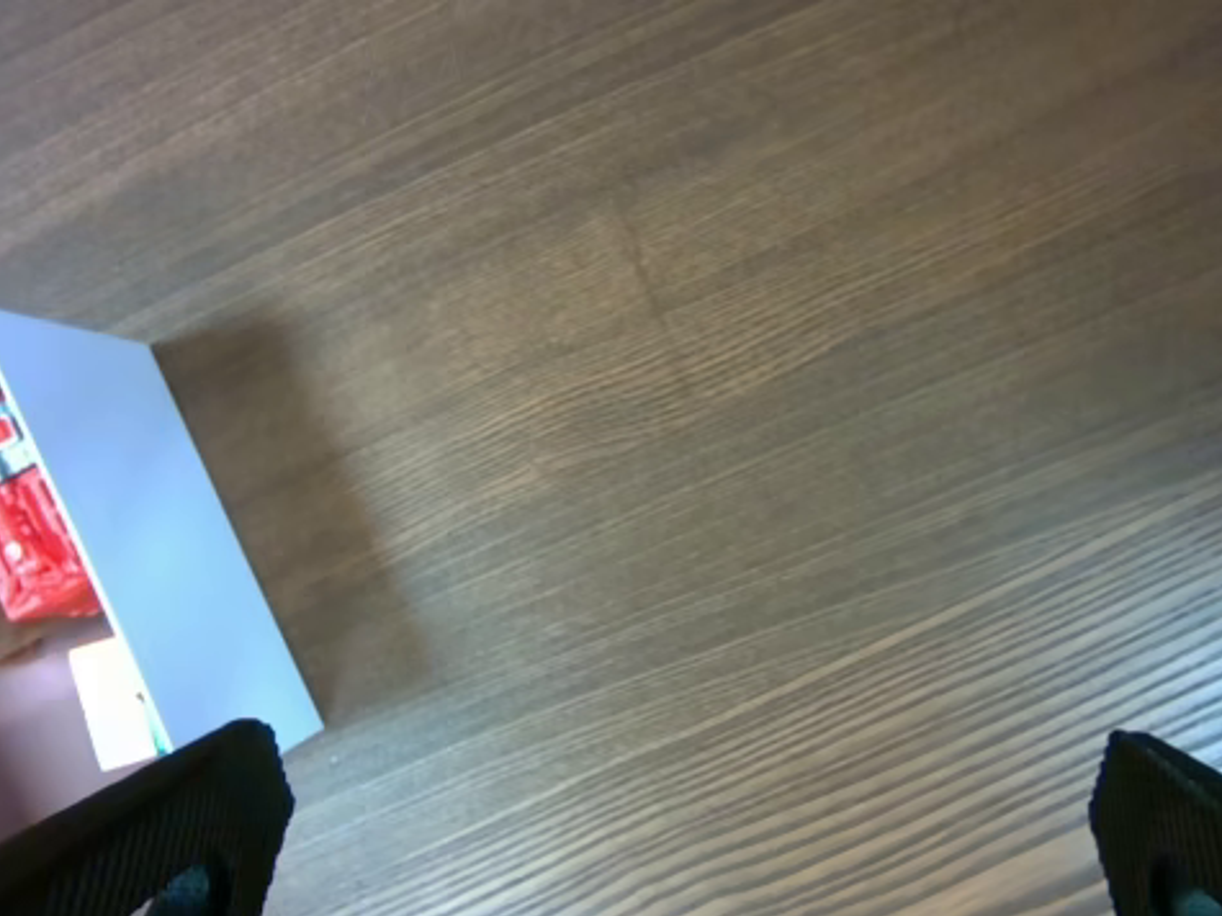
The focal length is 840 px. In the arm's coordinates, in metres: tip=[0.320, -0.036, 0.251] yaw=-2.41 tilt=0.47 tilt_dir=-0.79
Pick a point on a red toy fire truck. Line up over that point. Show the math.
Red toy fire truck: pixel (1, 492)
Going straight down, the gripper lands at: (705, 564)
Gap right in the picture ≈ -0.257 m
Gap up in the picture ≈ 0.030 m
Picture right, in the arm's axes = (cos(yaw), sin(yaw)) = (cos(-2.41), sin(-2.41)) = (-0.744, -0.668)
Picture up, in the arm's axes = (-sin(yaw), cos(yaw)) = (0.668, -0.744)
Move = gap right * picture right + gap up * picture up = -0.257 * (-0.744, -0.668) + 0.030 * (0.668, -0.744) = (0.211, 0.149) m
New position = tip + move = (0.320, -0.036) + (0.211, 0.149) = (0.531, 0.113) m
Length of the move = sqrt(0.211^2 + 0.149^2) = 0.258 m
Lined up before the move (within 0.02 m)? 0.258 >= 0.02, so no
